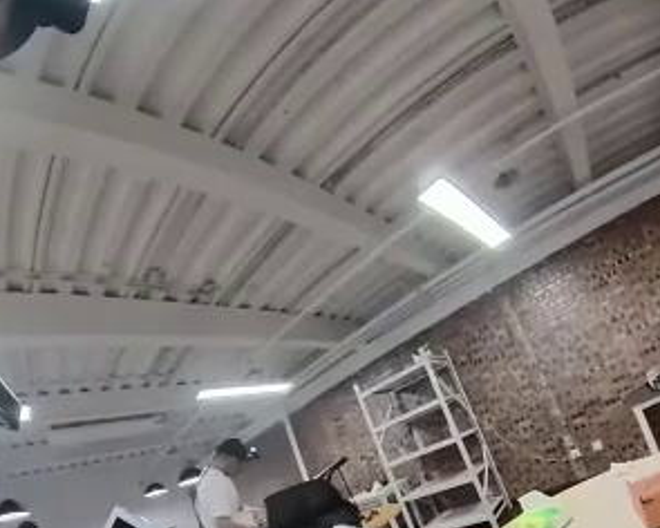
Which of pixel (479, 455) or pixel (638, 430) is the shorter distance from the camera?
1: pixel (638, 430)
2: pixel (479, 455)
1
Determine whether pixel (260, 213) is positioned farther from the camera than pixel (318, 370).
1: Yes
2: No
2
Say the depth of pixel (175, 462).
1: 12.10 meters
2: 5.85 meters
2
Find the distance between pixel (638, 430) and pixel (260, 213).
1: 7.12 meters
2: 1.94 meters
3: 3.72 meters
3
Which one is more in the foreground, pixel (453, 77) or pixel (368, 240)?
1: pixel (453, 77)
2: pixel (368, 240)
1
